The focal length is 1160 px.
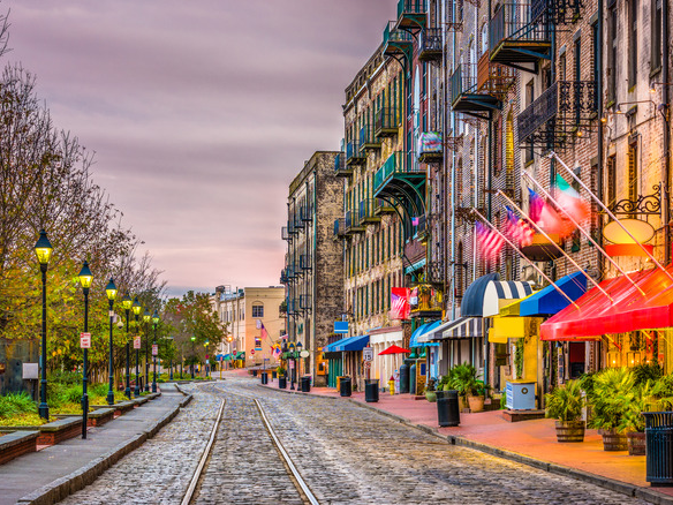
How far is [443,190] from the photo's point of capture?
51.6 meters

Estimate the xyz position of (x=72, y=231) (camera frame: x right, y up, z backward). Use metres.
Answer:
(-8.81, 0.71, -38.89)

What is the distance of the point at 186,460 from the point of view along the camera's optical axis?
21.7 m

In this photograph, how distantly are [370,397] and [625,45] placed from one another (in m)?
26.4

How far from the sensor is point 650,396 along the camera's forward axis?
66.2 ft

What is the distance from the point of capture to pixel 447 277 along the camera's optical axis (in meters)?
50.1

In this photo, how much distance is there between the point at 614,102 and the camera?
27.5m

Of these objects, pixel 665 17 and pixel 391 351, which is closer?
pixel 665 17

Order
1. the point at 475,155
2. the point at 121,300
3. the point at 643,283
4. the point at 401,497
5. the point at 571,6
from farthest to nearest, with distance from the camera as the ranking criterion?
the point at 121,300
the point at 475,155
the point at 571,6
the point at 643,283
the point at 401,497

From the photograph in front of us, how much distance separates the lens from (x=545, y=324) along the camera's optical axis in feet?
91.5

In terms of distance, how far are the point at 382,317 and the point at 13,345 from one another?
115 ft

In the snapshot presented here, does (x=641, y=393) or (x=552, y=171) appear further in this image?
(x=552, y=171)

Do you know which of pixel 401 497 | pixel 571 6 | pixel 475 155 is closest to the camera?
pixel 401 497

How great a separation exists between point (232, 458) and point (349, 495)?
725cm

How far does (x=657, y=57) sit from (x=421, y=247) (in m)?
31.4

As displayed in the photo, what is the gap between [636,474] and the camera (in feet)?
55.3

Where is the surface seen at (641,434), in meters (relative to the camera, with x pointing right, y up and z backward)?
(5.21, -3.10, -19.78)

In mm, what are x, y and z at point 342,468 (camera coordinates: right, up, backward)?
(107, -3613, -19438)

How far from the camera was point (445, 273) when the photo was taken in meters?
50.6

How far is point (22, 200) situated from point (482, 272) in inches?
751

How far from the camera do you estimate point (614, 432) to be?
2088 centimetres

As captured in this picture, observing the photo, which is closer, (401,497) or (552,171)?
(401,497)

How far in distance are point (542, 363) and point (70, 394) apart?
14551 millimetres
